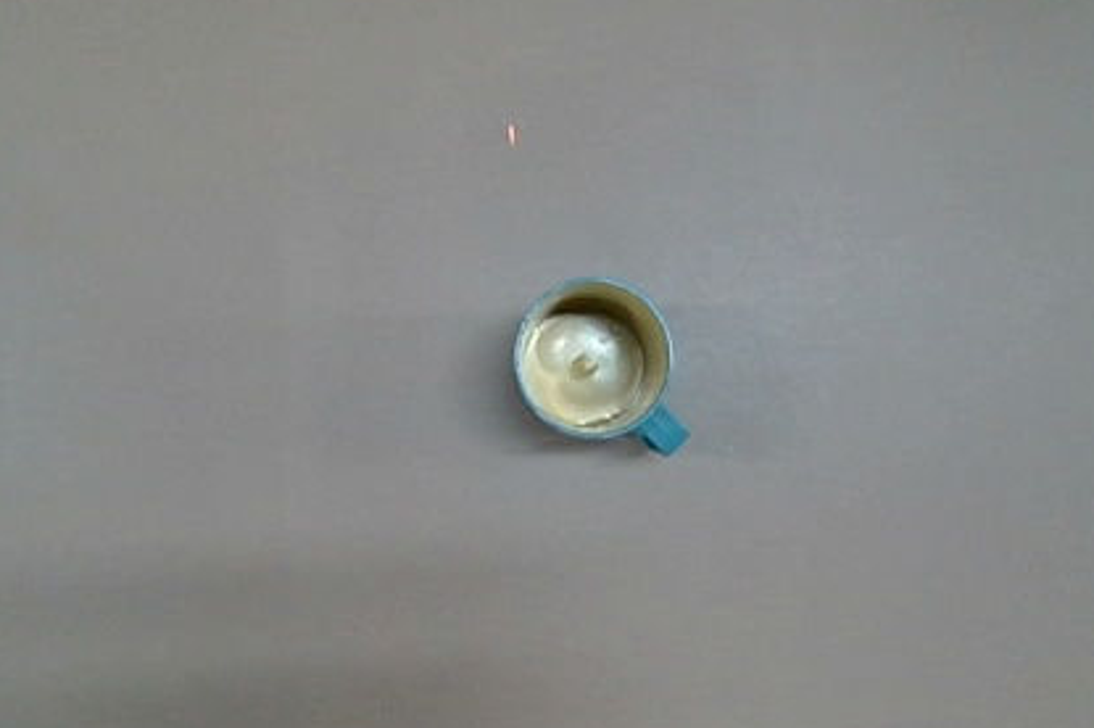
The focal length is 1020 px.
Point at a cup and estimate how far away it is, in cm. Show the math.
Position in the image: (591, 346)
Opposite edges: (520, 385), (670, 358)
Size in pixels = √((670 - 520)² + (385 - 358)²) = 152 px
Physical size ≈ 8.7 cm
Distance = focal length · physical size / size in pixels = 1020 · 8.7 / 152 = 58.4 cm
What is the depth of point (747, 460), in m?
0.625
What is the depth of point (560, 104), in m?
0.617
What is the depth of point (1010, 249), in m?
0.621
